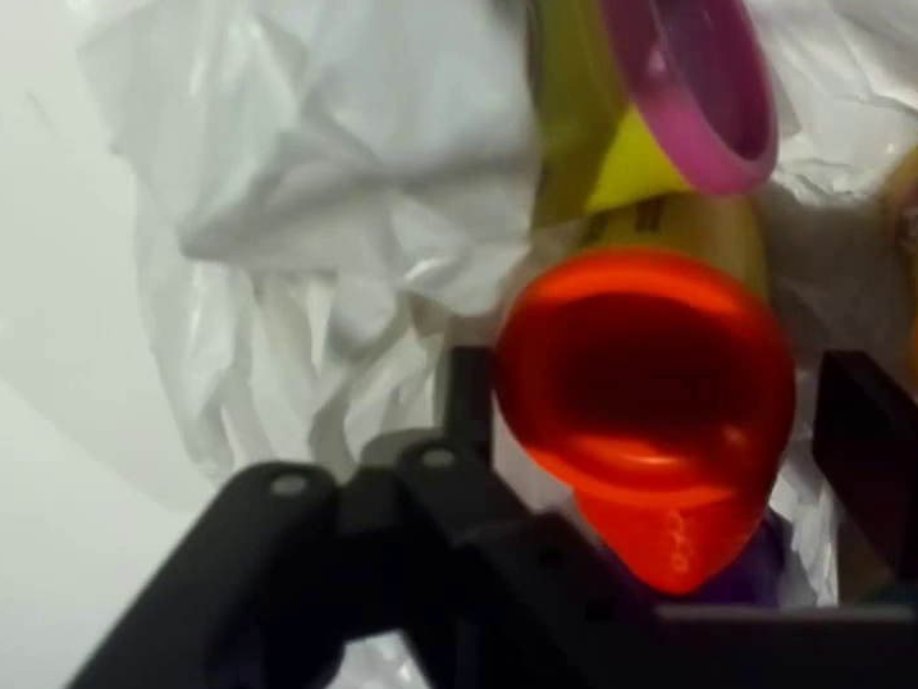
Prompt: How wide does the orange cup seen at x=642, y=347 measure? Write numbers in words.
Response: Five centimetres

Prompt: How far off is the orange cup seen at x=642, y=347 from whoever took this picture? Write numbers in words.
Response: Fifteen centimetres

